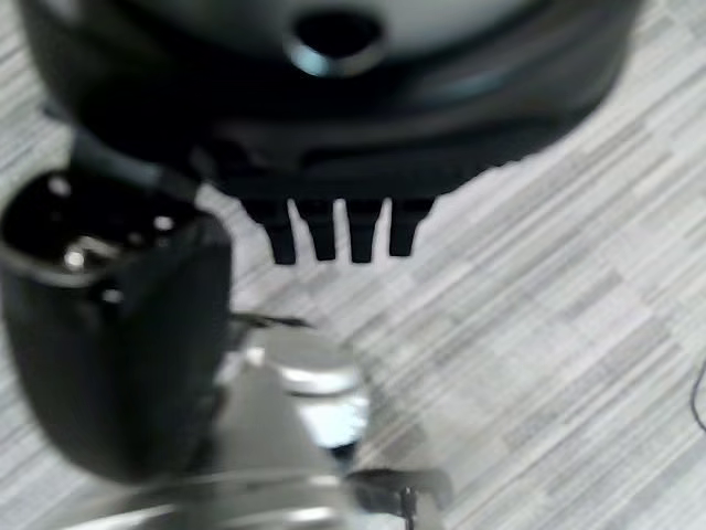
Query: Looking at this photo, is pixel <607, 183> or pixel <264, 366> farther from where the picture was taken?
Result: Pixel <607, 183>.
Query: Kindly provide the distance between pixel <553, 481> and pixel <617, 265>. A rough figure will do.
Result: 45 cm.
Query: Is the gap between the camera and pixel <617, 265> smaller than 50 cm? Write 1 for yes and 0 for no.
Result: 0
Query: For the log: distance between pixel <542, 430> and pixel <264, 366>? A rough figure will do.
Result: 63 cm.
